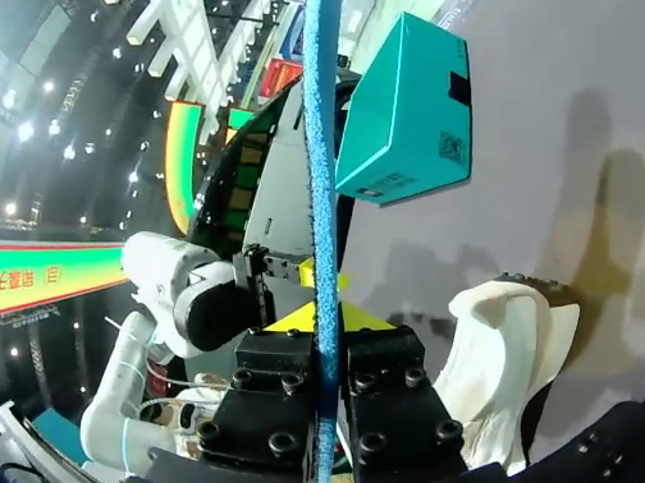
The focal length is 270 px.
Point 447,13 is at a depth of 1.66 metres.
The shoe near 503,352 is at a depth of 0.15 metres.
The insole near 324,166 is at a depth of 0.07 metres.
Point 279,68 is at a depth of 6.30 metres.
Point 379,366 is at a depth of 0.08 metres.
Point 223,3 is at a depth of 5.36 metres.
